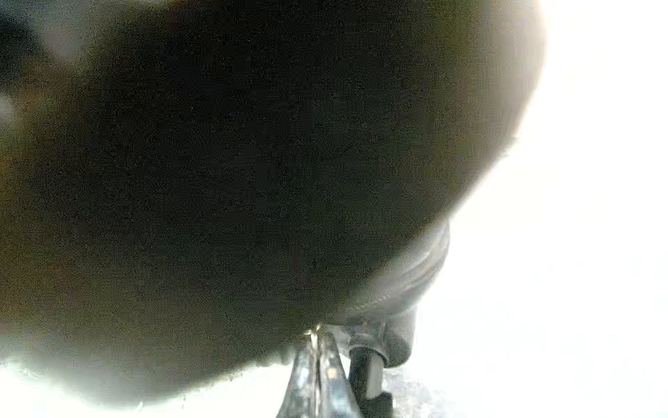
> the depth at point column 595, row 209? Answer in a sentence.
Measured from the camera, point column 595, row 209 is 247 mm away.
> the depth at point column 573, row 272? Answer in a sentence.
Measured from the camera, point column 573, row 272 is 196 mm away.
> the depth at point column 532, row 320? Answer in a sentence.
Measured from the camera, point column 532, row 320 is 171 mm away.
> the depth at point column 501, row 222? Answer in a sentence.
Measured from the camera, point column 501, row 222 is 250 mm away.
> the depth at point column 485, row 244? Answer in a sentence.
Measured from the camera, point column 485, row 244 is 230 mm away.
